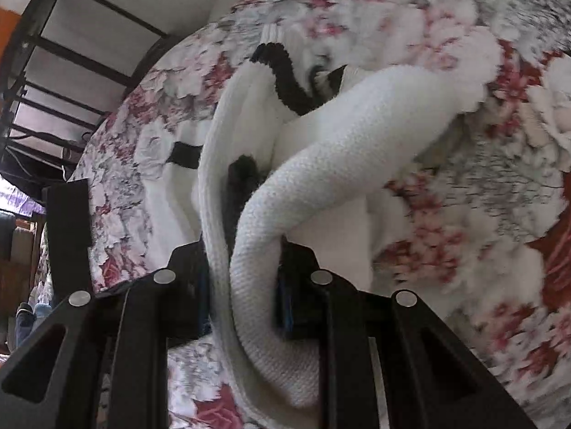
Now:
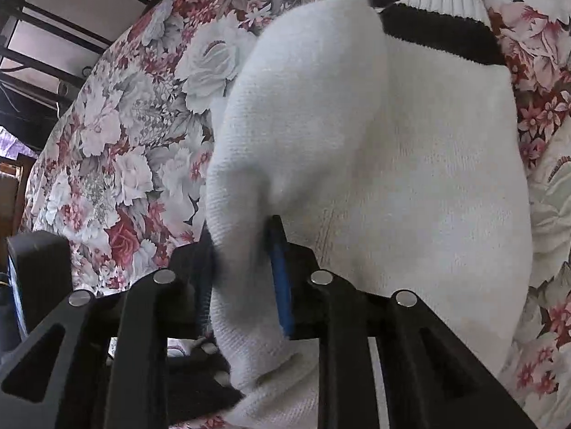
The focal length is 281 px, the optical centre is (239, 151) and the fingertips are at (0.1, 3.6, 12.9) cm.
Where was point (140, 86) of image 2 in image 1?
[114, 166]
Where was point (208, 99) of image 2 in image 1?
[152, 177]
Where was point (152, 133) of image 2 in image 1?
[124, 199]
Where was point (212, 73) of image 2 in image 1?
[152, 159]
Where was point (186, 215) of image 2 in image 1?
[142, 251]
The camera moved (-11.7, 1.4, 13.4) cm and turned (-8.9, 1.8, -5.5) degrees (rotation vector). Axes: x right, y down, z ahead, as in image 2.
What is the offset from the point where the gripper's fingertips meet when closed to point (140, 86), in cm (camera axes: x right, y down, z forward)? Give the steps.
Same point in image 1: (114, 166)
Lens distortion: too large to triangulate
Depth by eye ~ 32.7 cm
Right of the camera ~ -12.4 cm
Down from the camera ~ -8.2 cm
Offset = (right, down, depth) - fingertips = (-12.4, -8.2, 32.7) - (0.1, 3.6, 12.9) = (-12.5, -11.8, 19.8) cm
Between the fingers? no
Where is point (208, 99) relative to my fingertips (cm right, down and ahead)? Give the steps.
Same point in image 1: (152, 177)
Lens distortion: too large to triangulate
Depth by eye ~ 26.5 cm
Right of the camera = (x - centre x) * depth / focal length = (208 - 239) * 26.5 / 281 = -2.9 cm
Down from the camera = (y - centre y) * depth / focal length = (99 - 151) * 26.5 / 281 = -4.9 cm
Offset = (right, down, depth) - fingertips = (-2.9, -4.9, 26.5) - (0.1, 3.6, 12.9) = (-3.0, -8.5, 13.6) cm
Between the fingers? no
